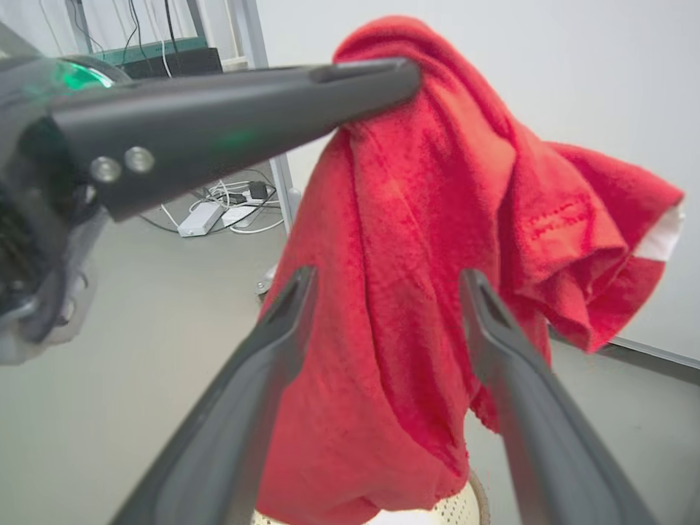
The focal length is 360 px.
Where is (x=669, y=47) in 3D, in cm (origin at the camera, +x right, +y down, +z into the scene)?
(39.1, -26.7, 37.8)

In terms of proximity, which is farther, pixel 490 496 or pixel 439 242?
pixel 490 496

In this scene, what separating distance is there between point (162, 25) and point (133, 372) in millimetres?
1476

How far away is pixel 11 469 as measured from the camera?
658 millimetres

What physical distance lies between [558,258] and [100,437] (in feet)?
2.797

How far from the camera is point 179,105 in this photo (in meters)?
0.071

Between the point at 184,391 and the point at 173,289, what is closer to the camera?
the point at 184,391

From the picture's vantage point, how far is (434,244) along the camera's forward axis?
0.362 feet

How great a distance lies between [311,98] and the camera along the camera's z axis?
8.1 cm

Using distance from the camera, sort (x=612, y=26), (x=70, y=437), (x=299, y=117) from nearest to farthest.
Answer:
(x=299, y=117) < (x=612, y=26) < (x=70, y=437)

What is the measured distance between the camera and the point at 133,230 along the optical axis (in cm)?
132.6

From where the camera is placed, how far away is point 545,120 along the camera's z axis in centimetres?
50.6

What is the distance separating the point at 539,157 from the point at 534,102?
49.9 centimetres

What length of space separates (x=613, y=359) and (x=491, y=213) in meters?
0.805

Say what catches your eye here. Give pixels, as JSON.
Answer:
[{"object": "red garment", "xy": [424, 256]}]

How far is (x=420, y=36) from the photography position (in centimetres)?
9.3

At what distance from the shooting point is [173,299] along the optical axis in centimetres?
99.3

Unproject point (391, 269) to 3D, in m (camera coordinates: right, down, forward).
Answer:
(0.013, 0.002, 0.109)
